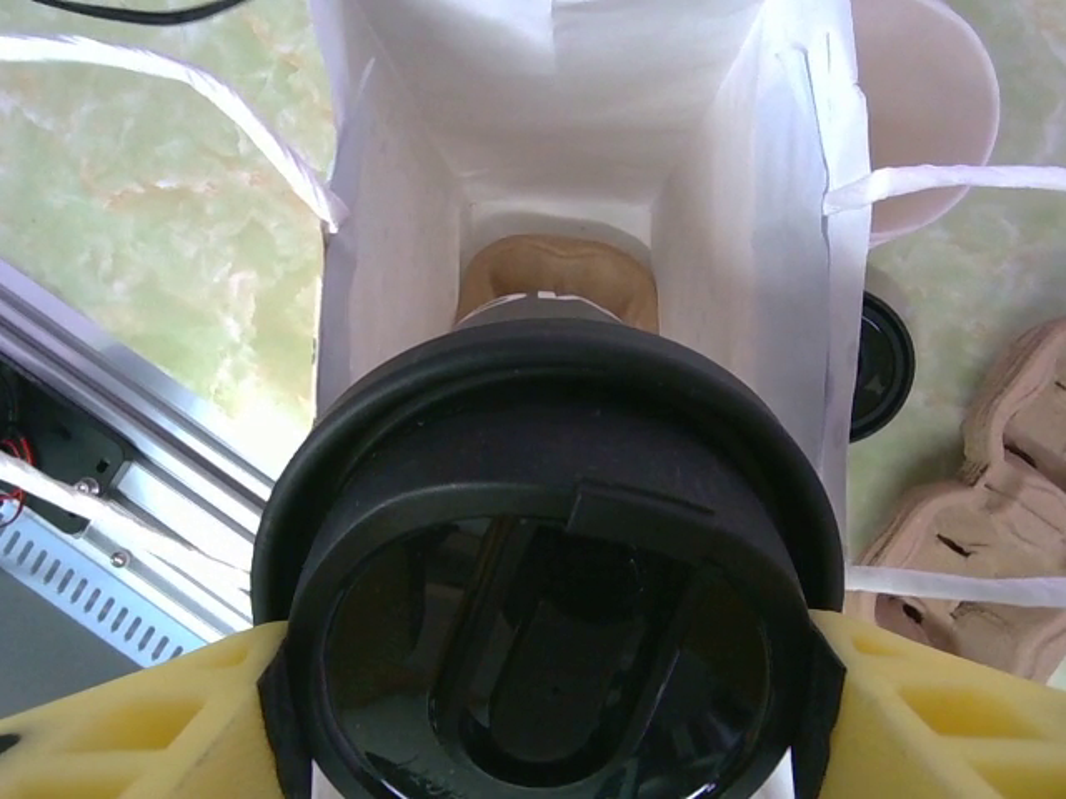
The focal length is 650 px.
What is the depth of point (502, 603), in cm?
8.1
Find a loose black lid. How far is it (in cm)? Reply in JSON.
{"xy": [878, 367], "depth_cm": 34.0}
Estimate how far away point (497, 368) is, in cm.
8.8
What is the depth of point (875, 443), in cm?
39.2
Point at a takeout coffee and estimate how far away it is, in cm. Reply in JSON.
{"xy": [550, 566], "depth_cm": 8.0}
